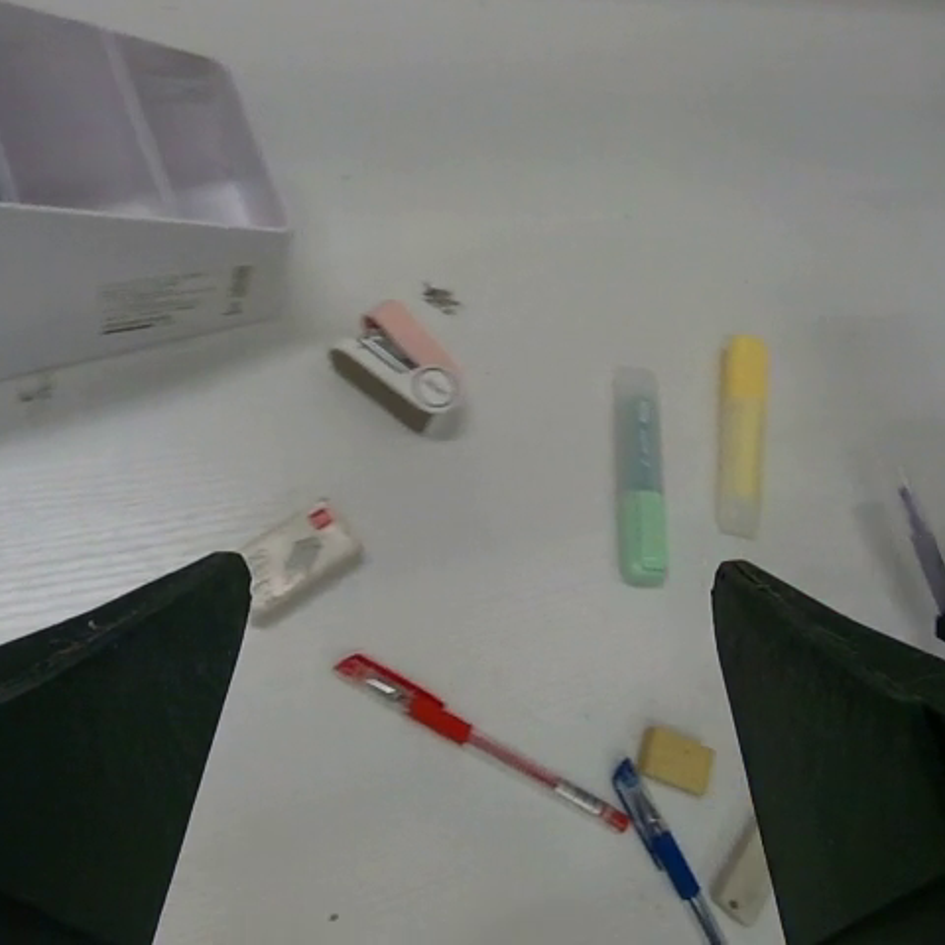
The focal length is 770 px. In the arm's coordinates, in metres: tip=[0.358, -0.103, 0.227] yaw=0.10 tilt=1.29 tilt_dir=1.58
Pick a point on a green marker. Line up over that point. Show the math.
Green marker: at (640, 487)
Spot straight below the gripper: (356, 700)
Gap right in the picture ≈ 0.134 m
Gap up in the picture ≈ 0.110 m
Picture right, in the arm's axes = (cos(yaw), sin(yaw)) = (cos(0.10), sin(0.10)) = (0.995, 0.100)
Picture up, in the arm's axes = (-sin(yaw), cos(yaw)) = (-0.100, 0.995)
Move = gap right × picture right + gap up × picture up = 0.134 × (0.995, 0.100) + 0.110 × (-0.100, 0.995) = (0.122, 0.123) m
New position = tip + move = (0.358, -0.103) + (0.122, 0.123) = (0.480, 0.020) m
Length of the move = √(0.122² + 0.123²) = 0.173 m
Lined up before moving (within 0.02 m)? 0.173 ≥ 0.02, so no
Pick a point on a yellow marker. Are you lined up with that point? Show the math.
Yellow marker: at (745, 359)
Spot straight below the gripper: (356, 700)
Gap right in the picture ≈ 0.202 m
Gap up in the picture ≈ 0.195 m
Picture right, in the arm's axes = (cos(yaw), sin(yaw)) = (cos(0.10), sin(0.10)) = (0.995, 0.100)
Picture up, in the arm's axes = (-sin(yaw), cos(yaw)) = (-0.100, 0.995)
Move = gap right × picture right + gap up × picture up = 0.202 × (0.995, 0.100) + 0.195 × (-0.100, 0.995) = (0.181, 0.214) m
New position = tip + move = (0.358, -0.103) + (0.181, 0.214) = (0.539, 0.111) m
Length of the move = √(0.181² + 0.214²) = 0.280 m
Lined up (within 0.02 m)? 0.280 ≥ 0.02, so no
